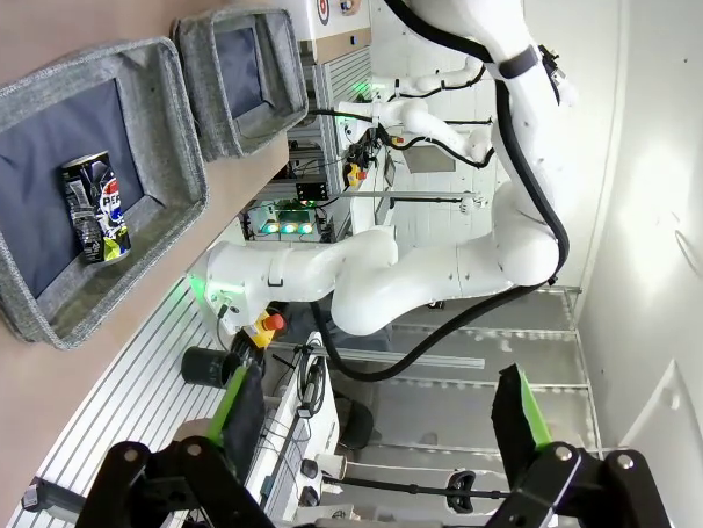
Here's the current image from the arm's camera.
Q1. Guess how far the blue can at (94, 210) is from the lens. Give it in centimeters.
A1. 36 cm

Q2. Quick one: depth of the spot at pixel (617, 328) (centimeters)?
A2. 300 cm

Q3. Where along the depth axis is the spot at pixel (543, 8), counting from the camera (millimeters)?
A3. 2716 mm

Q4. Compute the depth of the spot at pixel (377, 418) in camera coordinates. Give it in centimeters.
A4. 342 cm

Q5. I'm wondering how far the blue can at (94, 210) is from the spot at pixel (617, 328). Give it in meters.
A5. 3.65 m

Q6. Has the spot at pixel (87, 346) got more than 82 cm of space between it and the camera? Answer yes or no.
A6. no

